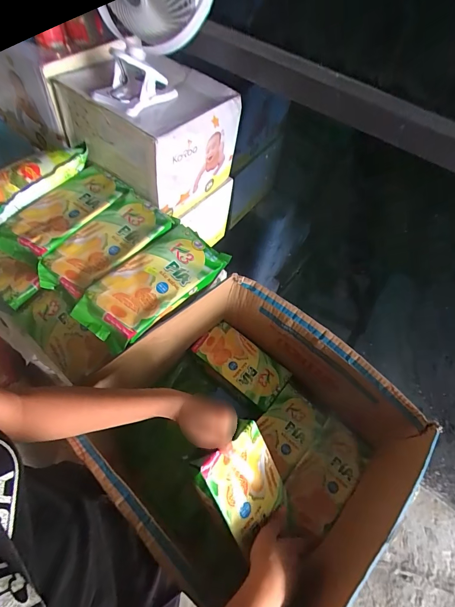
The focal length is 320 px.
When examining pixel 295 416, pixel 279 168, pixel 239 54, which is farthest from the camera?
pixel 279 168

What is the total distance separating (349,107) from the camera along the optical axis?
1.642ft

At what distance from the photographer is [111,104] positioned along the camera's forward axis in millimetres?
523

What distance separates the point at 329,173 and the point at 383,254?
0.506 m

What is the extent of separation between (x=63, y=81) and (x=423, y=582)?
1.733 meters

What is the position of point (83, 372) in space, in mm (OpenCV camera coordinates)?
(-235, 113, 525)

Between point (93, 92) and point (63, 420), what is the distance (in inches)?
19.84

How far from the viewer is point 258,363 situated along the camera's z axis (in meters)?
0.706

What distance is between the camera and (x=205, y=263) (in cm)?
55.9

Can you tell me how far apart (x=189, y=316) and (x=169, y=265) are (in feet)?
0.350

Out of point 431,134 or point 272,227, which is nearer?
point 431,134

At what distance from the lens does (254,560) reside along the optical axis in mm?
392

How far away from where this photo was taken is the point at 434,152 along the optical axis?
1.513 feet

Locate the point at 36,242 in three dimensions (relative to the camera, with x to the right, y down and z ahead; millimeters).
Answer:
(-313, -100, 528)

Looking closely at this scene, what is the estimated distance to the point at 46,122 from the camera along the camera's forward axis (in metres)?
0.637

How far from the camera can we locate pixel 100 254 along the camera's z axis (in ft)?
1.765

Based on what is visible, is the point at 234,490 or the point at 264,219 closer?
the point at 234,490

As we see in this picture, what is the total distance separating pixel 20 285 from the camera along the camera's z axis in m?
0.576

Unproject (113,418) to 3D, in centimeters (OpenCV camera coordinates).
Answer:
(-15.5, 15.6, 43.6)

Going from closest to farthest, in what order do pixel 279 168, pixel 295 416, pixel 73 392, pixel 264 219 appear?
pixel 73 392 → pixel 295 416 → pixel 279 168 → pixel 264 219

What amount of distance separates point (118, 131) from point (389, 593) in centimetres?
155.7

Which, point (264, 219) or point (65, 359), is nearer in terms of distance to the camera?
point (65, 359)

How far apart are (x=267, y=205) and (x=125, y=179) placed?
19.81 inches
